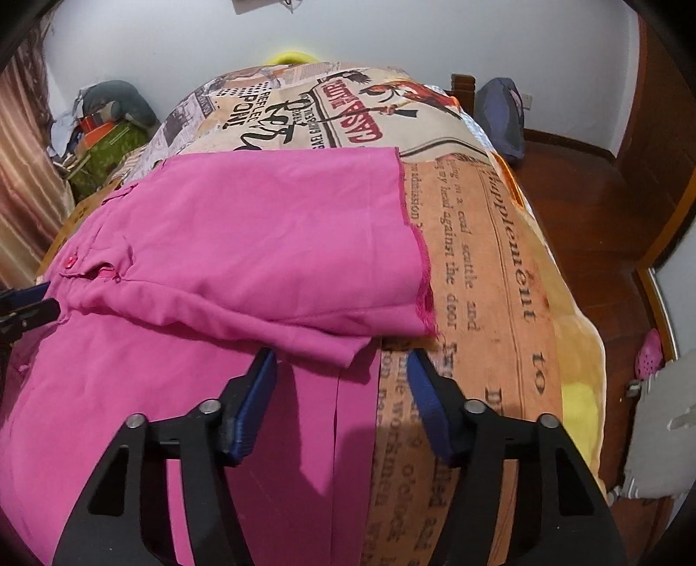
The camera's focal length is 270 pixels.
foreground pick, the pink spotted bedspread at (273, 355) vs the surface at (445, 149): pink spotted bedspread not visible
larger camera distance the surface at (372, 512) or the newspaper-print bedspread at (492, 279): the newspaper-print bedspread at (492, 279)
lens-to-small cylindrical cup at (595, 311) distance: not in view
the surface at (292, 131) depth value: 0.28 m
